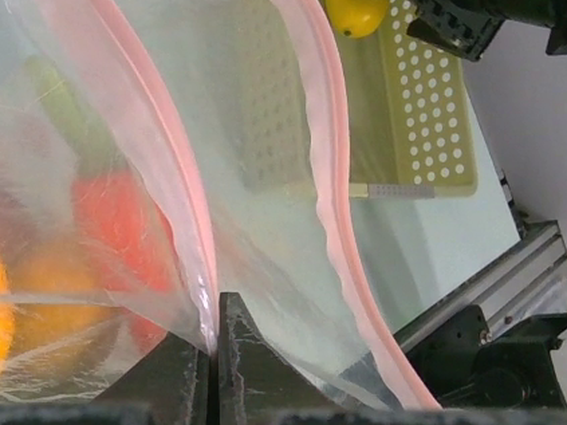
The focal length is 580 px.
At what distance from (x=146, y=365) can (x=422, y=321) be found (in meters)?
0.533

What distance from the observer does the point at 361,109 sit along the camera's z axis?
588 mm

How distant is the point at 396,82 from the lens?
61.4cm

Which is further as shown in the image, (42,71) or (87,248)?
(42,71)

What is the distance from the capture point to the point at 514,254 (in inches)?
28.17

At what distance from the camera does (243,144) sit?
49.1 centimetres

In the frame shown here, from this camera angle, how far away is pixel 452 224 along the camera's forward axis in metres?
0.654

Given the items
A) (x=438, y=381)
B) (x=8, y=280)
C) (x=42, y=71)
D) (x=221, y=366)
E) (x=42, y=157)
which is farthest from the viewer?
(x=438, y=381)

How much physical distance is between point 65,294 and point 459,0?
36.3cm

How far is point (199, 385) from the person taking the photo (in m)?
0.086

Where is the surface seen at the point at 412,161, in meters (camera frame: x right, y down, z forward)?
(0.127, -0.051, 0.597)

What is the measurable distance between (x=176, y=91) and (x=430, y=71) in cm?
26.2

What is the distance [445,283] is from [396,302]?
0.263 feet

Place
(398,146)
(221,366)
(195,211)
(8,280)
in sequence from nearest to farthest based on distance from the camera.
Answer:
1. (221,366)
2. (195,211)
3. (8,280)
4. (398,146)

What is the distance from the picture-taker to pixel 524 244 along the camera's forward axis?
735 mm

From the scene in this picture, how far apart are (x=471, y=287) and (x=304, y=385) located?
0.604m

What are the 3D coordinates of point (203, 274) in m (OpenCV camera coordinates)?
(-0.017, 0.013, 0.117)

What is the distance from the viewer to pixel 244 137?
0.492m

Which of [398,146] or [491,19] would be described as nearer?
[491,19]

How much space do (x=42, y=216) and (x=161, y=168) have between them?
21.7 centimetres

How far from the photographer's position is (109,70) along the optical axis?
12.8cm

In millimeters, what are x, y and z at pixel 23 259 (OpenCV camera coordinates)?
(-138, 25, 293)

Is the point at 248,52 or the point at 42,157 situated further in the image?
the point at 248,52
